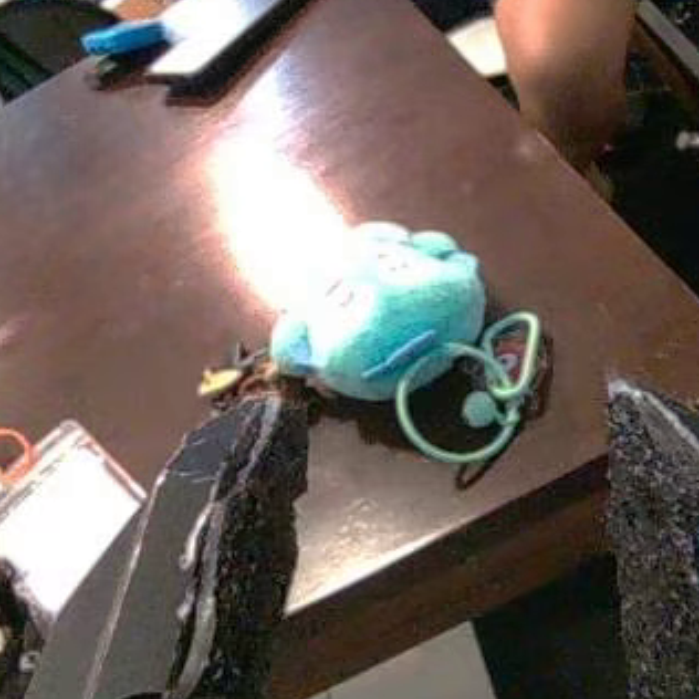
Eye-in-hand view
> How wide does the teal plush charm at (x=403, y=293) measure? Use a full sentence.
The real-world width of the teal plush charm at (x=403, y=293) is close to 0.074 meters.
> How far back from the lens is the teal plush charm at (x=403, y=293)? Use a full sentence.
The teal plush charm at (x=403, y=293) is at a depth of 0.312 meters.
